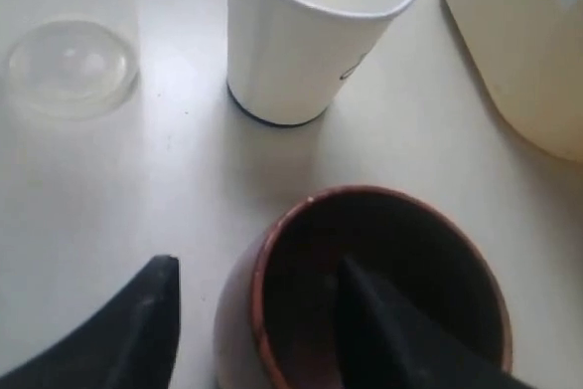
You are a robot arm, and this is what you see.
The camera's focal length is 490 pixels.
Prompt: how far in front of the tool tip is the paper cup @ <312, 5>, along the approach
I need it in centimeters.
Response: 5.8

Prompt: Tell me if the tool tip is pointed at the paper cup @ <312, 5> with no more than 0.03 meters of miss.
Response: No

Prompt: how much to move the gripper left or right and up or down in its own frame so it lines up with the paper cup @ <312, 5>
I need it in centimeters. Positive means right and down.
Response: [1.6, -6.3]

